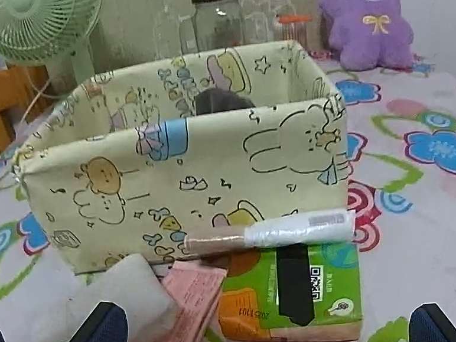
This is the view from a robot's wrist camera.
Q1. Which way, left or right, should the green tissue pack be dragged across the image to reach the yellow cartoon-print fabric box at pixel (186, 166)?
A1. Left.

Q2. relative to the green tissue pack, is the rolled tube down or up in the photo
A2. Up.

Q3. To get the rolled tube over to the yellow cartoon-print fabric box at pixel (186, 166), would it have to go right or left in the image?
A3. Left.

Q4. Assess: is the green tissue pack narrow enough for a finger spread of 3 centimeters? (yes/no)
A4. No.

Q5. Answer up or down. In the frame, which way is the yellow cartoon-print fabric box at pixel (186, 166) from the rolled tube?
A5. Up.

